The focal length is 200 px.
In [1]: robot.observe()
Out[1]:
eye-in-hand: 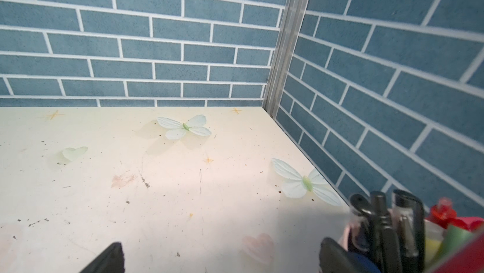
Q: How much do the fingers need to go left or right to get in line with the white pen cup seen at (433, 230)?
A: right: 0.132 m
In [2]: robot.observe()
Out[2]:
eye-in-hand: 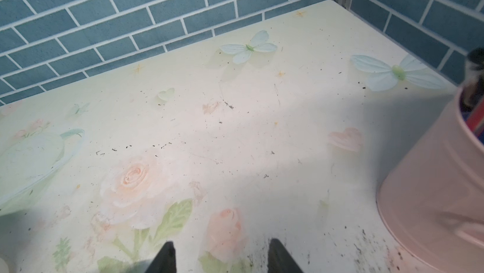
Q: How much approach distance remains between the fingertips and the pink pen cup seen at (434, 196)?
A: around 0.037 m
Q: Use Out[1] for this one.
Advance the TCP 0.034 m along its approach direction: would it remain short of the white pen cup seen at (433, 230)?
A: nope
